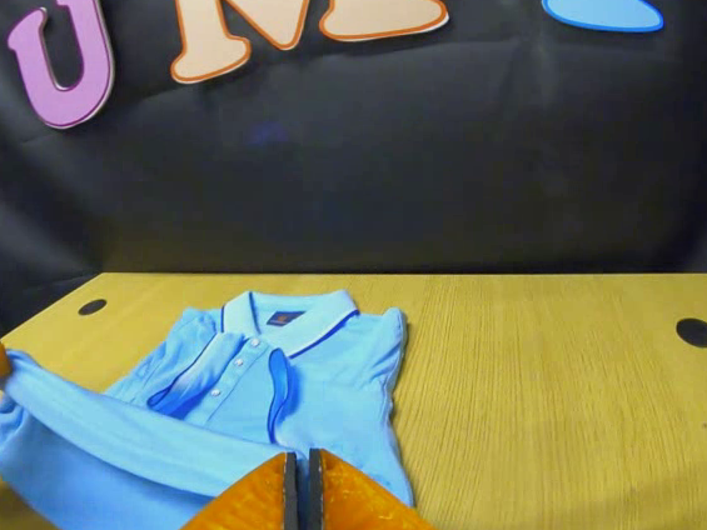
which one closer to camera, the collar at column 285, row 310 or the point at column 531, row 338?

The point at column 531, row 338

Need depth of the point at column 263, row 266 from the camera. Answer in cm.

59.7 centimetres

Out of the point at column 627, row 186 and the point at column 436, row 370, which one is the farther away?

The point at column 627, row 186

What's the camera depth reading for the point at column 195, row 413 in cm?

31.1 centimetres

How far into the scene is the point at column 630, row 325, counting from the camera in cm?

35.5 centimetres

